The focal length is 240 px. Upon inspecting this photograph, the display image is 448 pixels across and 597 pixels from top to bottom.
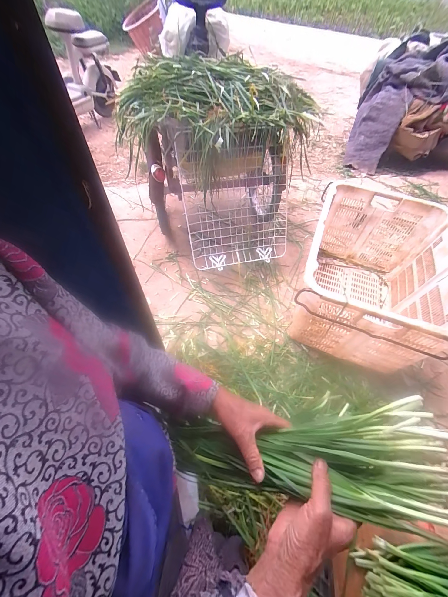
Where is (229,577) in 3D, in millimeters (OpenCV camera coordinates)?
(6, 299, 253)

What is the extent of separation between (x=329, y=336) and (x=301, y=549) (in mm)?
694

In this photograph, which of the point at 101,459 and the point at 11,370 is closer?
the point at 11,370

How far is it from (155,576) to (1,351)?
0.989ft

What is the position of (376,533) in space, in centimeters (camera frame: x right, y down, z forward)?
(28.0, 43.0, 43.3)

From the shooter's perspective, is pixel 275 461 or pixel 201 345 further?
pixel 201 345

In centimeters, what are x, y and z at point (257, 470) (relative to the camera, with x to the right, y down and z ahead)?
(4.6, 23.6, 32.4)

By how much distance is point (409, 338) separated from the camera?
2.272 feet

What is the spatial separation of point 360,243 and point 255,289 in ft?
2.075

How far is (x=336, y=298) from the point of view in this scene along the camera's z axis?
0.656m

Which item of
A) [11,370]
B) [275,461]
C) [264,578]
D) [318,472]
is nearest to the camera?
[11,370]

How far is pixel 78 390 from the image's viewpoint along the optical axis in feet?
0.718

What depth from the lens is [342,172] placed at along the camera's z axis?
200.0 cm

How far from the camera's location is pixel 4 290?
0.613 ft

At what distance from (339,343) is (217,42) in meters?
1.382

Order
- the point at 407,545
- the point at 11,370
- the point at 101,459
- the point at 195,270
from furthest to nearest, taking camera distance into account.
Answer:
1. the point at 195,270
2. the point at 407,545
3. the point at 101,459
4. the point at 11,370

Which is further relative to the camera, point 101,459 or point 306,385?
point 306,385

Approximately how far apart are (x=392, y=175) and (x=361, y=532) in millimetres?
2384

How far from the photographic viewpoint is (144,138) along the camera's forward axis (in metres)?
0.826

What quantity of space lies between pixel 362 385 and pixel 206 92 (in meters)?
1.187

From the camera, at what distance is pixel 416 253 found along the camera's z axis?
1.077 meters

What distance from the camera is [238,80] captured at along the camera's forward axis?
85.5cm

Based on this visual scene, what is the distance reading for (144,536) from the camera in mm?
263
